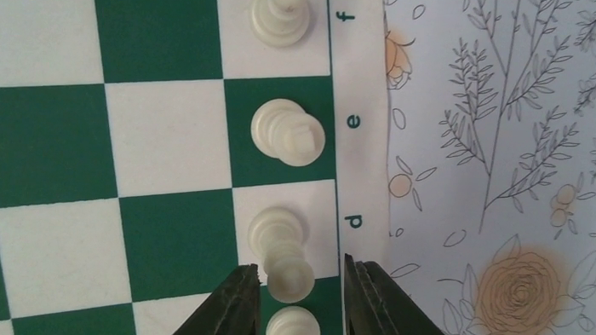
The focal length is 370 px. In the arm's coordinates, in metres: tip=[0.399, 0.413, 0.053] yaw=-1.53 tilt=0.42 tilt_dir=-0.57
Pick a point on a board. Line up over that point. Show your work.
Board: at (111, 74)
Spot straight below the gripper: (306, 276)
Gap right in the image ≈ -0.055 m
Gap up in the image ≈ 0.058 m
Image right, in the arm's axes = (cos(yaw), sin(yaw)) = (cos(-1.53), sin(-1.53)) = (0.041, -0.999)
Image up, in the arm's axes = (-sin(yaw), cos(yaw)) = (0.999, 0.041)
Move = gap right × image right + gap up × image up = -0.055 × (0.041, -0.999) + 0.058 × (0.999, 0.041) = (0.056, 0.057) m
New position = tip + move = (0.399, 0.413) + (0.056, 0.057) = (0.455, 0.470) m
Length of the move = √(0.056² + 0.057²) = 0.080 m
Already lined up (within 0.02 m)? 0.080 ≥ 0.02, so no
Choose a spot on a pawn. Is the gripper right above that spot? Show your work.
Pawn: at (275, 228)
Spot straight below the gripper: (306, 276)
Gap right in the image ≈ -0.005 m
Gap up in the image ≈ 0.006 m
Image right, in the arm's axes = (cos(yaw), sin(yaw)) = (cos(-1.53), sin(-1.53)) = (0.041, -0.999)
Image up, in the arm's axes = (-sin(yaw), cos(yaw)) = (0.999, 0.041)
Move = gap right × image right + gap up × image up = -0.005 × (0.041, -0.999) + 0.006 × (0.999, 0.041) = (0.006, 0.005) m
New position = tip + move = (0.399, 0.413) + (0.006, 0.005) = (0.405, 0.418) m
Length of the move = √(0.006² + 0.005²) = 0.008 m
Lined up (within 0.02 m)? 0.008 < 0.02, so yes
